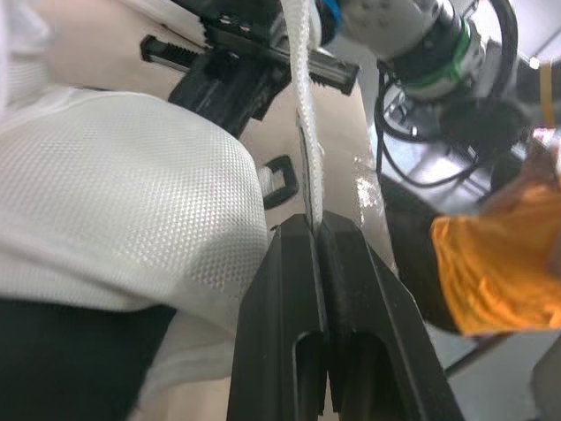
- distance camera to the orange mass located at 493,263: 84.8 centimeters
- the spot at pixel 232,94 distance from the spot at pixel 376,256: 11.6 centimeters
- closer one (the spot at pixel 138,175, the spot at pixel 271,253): The spot at pixel 271,253
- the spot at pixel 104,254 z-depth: 7.8 centimeters
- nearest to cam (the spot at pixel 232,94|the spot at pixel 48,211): The spot at pixel 48,211
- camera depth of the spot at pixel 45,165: 8.7 centimeters
